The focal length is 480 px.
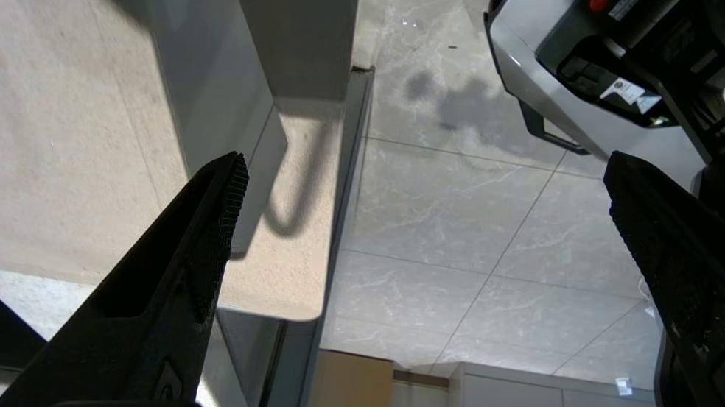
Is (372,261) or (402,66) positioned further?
(372,261)

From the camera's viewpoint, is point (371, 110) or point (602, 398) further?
point (602, 398)

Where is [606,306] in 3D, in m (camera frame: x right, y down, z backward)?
(0.942, 0.398, -1.804)

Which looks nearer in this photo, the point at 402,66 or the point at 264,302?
the point at 264,302

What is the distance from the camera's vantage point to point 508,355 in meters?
2.305

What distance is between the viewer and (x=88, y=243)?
206 millimetres

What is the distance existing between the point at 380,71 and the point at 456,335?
1.491m

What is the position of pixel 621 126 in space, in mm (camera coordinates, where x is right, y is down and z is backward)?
(480, -144, -851)

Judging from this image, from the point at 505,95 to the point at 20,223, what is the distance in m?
1.075

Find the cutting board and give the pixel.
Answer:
(23, 103)

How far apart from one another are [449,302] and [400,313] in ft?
0.856

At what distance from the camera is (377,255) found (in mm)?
1797

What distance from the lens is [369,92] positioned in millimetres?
1092

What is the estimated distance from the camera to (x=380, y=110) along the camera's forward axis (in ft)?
4.048

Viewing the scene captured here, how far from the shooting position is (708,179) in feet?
2.073

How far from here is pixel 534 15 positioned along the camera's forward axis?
0.711 metres

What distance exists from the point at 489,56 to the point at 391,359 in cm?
195.3

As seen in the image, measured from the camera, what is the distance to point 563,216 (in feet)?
4.706
